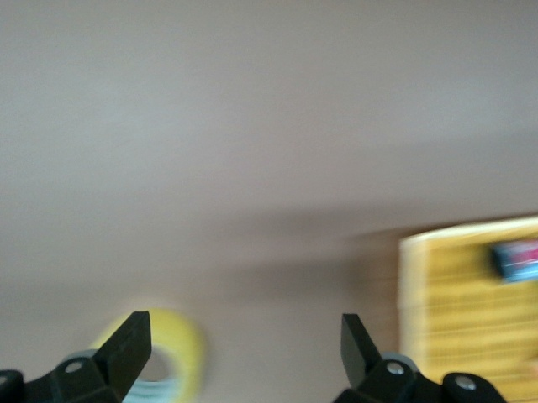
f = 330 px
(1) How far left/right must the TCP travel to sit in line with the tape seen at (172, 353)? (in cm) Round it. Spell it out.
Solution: Left: ten centimetres.
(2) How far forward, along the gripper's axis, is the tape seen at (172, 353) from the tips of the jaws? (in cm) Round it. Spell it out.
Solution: Eighteen centimetres.
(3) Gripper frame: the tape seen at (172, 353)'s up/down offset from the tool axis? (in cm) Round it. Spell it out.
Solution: Down: thirteen centimetres.
